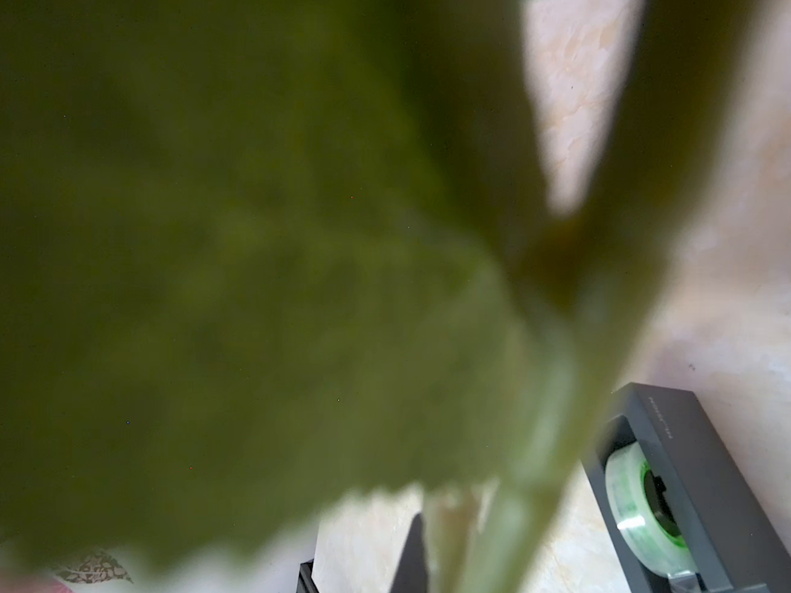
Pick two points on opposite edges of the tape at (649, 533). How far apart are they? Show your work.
Real size ≈ 1.9 cm
Edge pixels: (617, 529), (660, 509)
Apparent size = √((660 − 617)² + (529 − 509)²) = 47 px
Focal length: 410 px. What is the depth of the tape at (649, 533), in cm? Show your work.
Distance = focal length × real size ÷ apparent size = 410 × 1.9 ÷ 47 = 16.6 cm
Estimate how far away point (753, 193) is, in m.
0.22
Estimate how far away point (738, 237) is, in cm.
22.0
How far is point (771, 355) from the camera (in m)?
0.20
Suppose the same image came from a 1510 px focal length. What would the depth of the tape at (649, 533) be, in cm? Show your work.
Distance = focal length × real size ÷ apparent size = 1510 × 1.9 ÷ 47 = 61.0 cm
